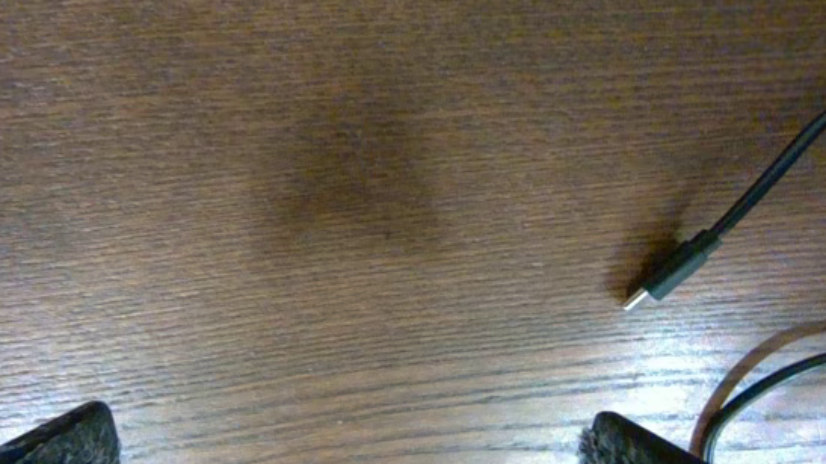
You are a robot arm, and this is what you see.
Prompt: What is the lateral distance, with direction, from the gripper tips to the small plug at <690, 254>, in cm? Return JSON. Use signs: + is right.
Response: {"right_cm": 8.7}

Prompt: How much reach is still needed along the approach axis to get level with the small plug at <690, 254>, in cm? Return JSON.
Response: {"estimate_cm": 4.5}

